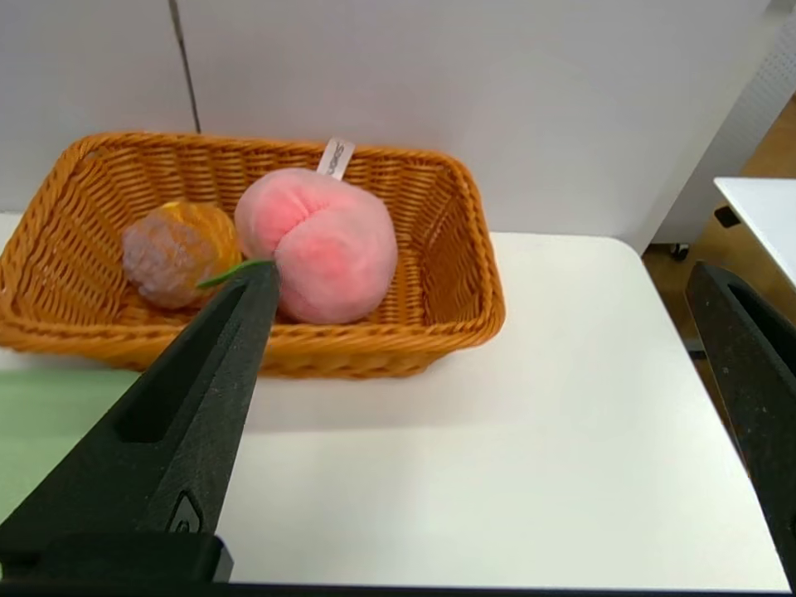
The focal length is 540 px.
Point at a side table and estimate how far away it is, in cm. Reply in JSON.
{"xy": [778, 224], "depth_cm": 108.7}
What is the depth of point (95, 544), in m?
0.062
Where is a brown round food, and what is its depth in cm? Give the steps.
Pixel: (177, 249)
Edge pixels: (136, 287), (227, 214)
Span in the image = √((227 - 136)² + (287 - 214)²) = 117 px
Real span ≈ 7.6 cm
Depth = focal length · real span / span in the image = 540 · 7.6 / 117 = 35.1 cm
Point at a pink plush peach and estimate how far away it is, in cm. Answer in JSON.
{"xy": [322, 241], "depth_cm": 34.4}
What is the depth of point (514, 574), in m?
0.320
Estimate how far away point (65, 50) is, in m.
0.355
